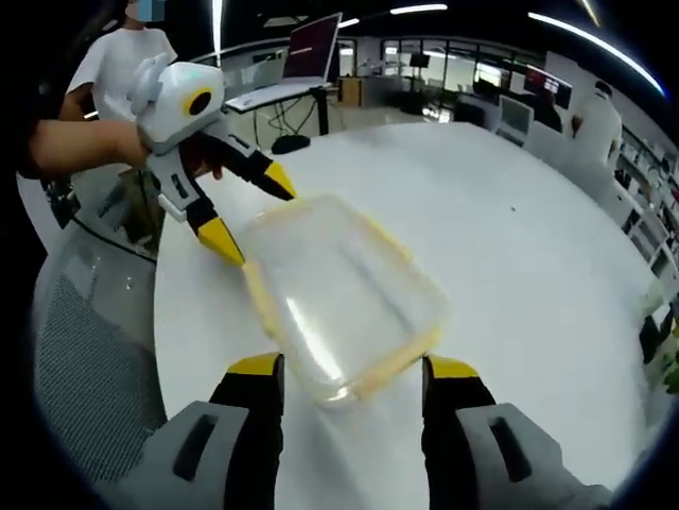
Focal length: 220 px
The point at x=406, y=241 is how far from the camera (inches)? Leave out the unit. 10.8
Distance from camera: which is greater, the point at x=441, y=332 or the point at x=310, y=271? point at x=310, y=271
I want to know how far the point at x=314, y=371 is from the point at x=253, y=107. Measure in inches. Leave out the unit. 22.7
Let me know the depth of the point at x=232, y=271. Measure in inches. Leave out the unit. 9.8
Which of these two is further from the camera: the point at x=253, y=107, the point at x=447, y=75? point at x=447, y=75
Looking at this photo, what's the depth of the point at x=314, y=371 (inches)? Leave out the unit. 6.6
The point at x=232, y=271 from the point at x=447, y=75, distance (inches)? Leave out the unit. 209.6
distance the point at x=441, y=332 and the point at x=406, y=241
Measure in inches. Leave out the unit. 4.8
